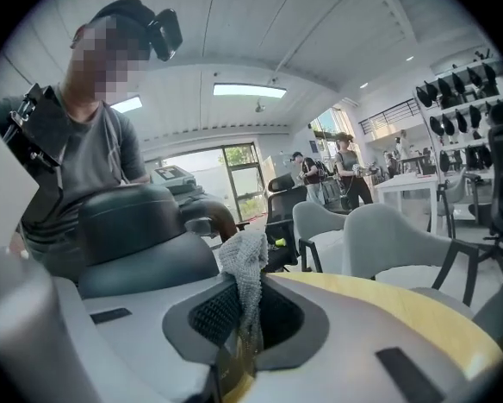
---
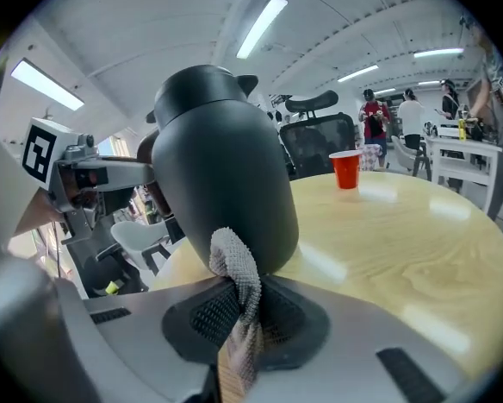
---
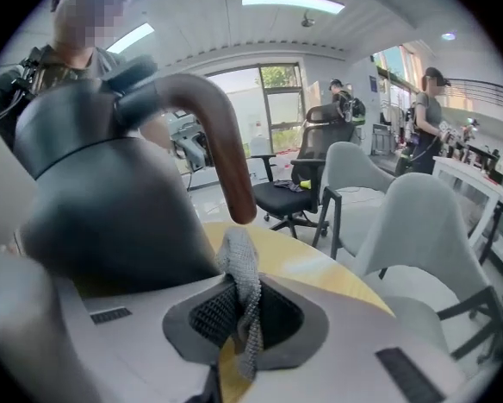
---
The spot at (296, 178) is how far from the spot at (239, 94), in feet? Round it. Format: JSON {"answer_ft": 8}
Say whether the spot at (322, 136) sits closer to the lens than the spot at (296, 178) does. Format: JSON {"answer": true}
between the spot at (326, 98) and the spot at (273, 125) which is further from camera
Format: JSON {"answer": "spot at (273, 125)"}
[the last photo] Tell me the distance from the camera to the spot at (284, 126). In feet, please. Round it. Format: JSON {"answer_ft": 9}
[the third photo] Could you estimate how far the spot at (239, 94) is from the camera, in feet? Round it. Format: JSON {"answer_ft": 8}
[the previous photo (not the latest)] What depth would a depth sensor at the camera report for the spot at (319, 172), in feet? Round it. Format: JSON {"answer_ft": 3}
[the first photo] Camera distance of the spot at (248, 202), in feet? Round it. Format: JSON {"answer_ft": 12}
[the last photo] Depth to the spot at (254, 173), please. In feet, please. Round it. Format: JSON {"answer_ft": 10}
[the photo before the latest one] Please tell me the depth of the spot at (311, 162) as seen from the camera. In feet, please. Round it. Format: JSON {"answer_ft": 3}
